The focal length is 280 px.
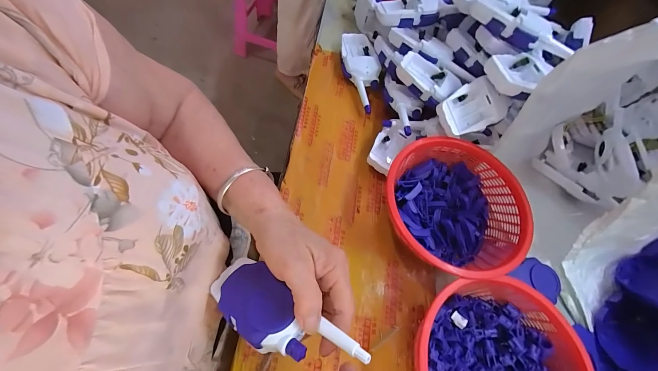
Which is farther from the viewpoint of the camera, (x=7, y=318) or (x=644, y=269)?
(x=644, y=269)

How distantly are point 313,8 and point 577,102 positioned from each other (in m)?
0.905

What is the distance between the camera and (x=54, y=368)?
0.152m

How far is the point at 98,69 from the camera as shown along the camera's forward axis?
19.6 cm

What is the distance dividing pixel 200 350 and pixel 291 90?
123.6 centimetres

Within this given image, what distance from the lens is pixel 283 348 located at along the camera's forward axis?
0.230 m

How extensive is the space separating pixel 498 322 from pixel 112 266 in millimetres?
381

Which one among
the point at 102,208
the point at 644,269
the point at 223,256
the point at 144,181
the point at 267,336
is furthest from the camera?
the point at 644,269

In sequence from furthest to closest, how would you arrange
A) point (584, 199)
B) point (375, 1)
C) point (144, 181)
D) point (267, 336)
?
point (375, 1) > point (584, 199) > point (267, 336) > point (144, 181)

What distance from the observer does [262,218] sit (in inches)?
10.19

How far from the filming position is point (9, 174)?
14.0 centimetres

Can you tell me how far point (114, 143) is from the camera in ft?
0.638

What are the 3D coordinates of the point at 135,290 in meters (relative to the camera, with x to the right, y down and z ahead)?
(-0.131, 0.071, 0.191)

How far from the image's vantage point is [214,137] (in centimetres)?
31.5

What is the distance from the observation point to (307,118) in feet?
1.493

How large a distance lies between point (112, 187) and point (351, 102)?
0.382 m

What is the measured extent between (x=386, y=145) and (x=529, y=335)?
297 millimetres

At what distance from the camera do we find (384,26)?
0.479m

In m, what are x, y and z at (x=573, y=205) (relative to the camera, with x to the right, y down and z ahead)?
(0.398, 0.032, 0.458)

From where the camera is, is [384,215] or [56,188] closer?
[56,188]

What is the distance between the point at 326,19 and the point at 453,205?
475mm

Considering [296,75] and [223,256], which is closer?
[223,256]

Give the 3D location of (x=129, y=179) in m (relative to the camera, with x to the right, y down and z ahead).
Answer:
(-0.138, -0.004, 0.194)
